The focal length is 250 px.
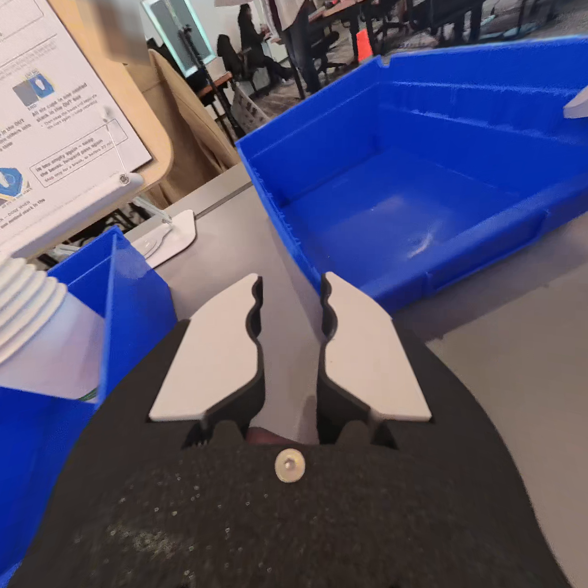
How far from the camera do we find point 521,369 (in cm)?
14.5

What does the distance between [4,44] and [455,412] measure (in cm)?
55.1

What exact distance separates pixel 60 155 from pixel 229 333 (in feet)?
1.344

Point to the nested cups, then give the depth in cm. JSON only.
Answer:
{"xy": [28, 305], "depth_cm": 17.7}

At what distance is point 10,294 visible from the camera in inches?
6.61

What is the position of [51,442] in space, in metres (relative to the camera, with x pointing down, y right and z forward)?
(0.156, -0.256, 0.261)

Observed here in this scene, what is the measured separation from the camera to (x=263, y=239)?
346 mm

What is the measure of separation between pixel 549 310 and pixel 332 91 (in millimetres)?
336

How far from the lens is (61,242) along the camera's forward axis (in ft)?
1.135

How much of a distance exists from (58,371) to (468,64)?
423 mm

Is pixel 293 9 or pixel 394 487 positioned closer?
pixel 394 487

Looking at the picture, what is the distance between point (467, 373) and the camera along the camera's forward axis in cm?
15.4

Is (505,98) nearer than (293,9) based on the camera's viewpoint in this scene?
Yes

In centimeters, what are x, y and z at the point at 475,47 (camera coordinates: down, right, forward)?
(-19.9, 14.7, 19.9)

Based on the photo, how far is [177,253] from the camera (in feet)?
1.411

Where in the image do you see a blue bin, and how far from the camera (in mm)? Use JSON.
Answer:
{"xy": [127, 305], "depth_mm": 203}

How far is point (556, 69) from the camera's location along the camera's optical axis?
0.161m

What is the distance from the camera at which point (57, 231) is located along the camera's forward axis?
0.326m

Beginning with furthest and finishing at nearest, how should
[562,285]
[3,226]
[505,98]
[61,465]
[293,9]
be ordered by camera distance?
[293,9], [3,226], [61,465], [505,98], [562,285]
